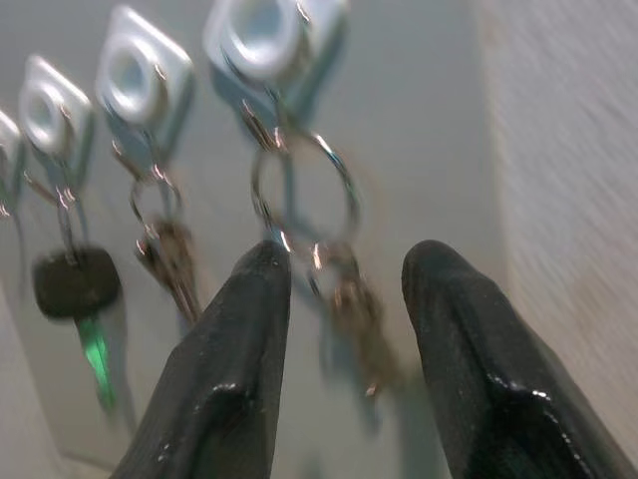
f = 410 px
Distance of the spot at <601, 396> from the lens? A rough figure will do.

roughly 11 centimetres

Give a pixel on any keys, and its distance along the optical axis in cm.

<344, 289>, 13 centimetres

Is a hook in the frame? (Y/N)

Y

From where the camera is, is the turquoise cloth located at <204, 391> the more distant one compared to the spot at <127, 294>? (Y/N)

not in this picture

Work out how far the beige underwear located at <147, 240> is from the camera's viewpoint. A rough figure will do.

not found

